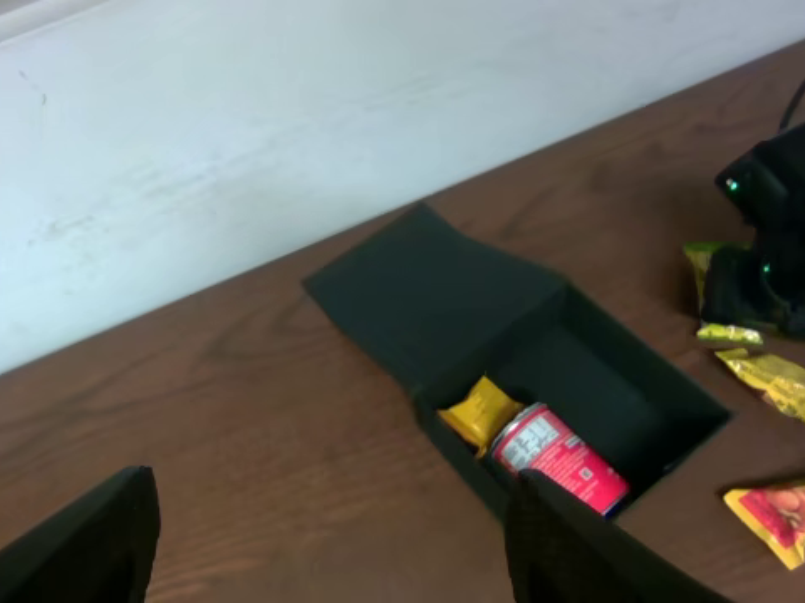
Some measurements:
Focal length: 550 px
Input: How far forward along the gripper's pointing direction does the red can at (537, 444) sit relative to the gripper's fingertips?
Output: Approx. 30.2 cm
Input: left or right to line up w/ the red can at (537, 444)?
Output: Right
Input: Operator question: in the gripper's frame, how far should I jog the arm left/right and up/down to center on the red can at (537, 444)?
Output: Right 18.4 cm, down 24.9 cm
